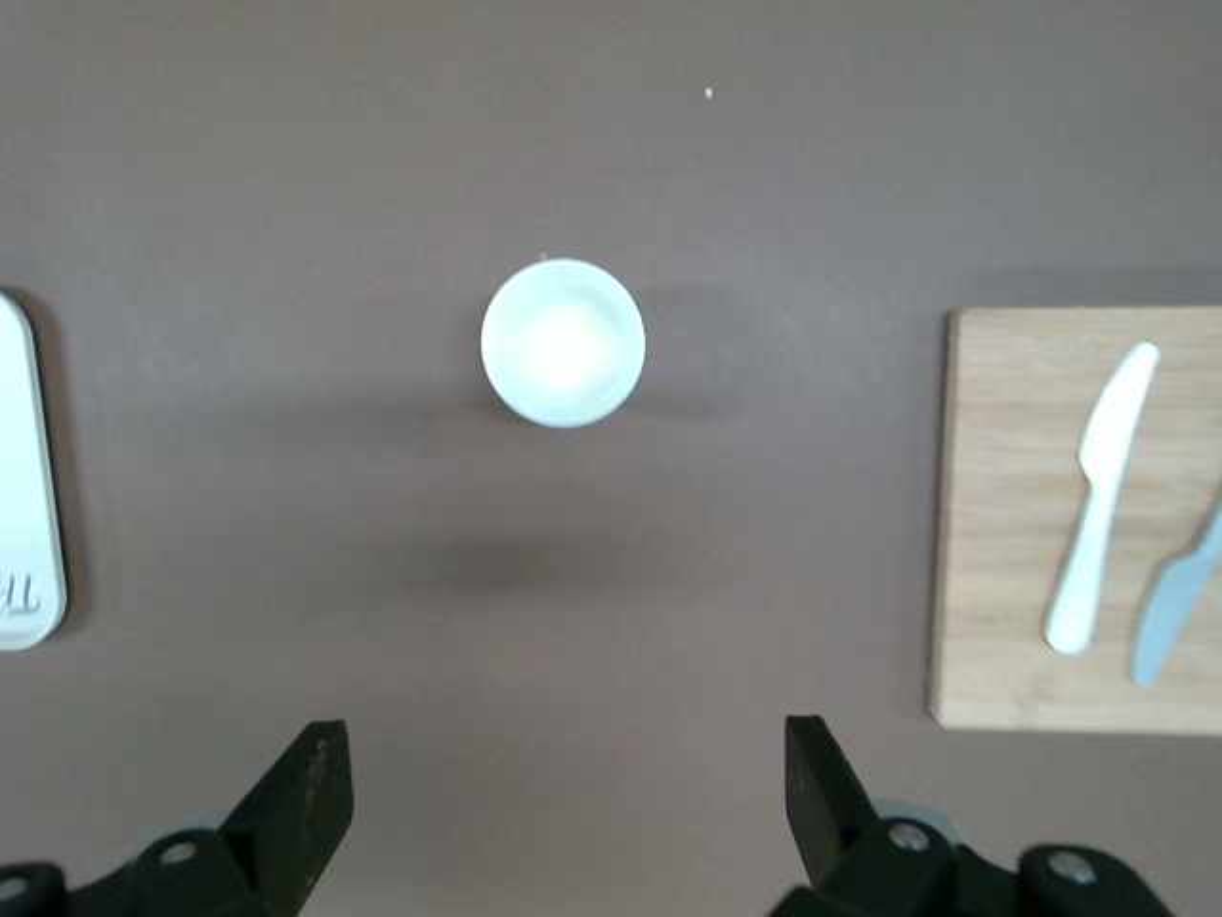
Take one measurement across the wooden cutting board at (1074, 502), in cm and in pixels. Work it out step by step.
True size ≈ 23.8 cm
Edges: (1074, 308), (1074, 730)
Apparent size = 730 − 308 = 422 px
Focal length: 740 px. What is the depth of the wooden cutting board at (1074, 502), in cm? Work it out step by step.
Depth = focal length × true size / apparent size = 740 × 23.8 / 422 = 41.7 cm
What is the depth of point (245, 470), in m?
0.440
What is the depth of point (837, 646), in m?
0.433
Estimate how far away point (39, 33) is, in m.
0.418
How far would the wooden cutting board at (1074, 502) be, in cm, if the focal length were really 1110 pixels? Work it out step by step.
Depth = focal length × true size / apparent size = 1110 × 23.8 / 422 = 62.6 cm
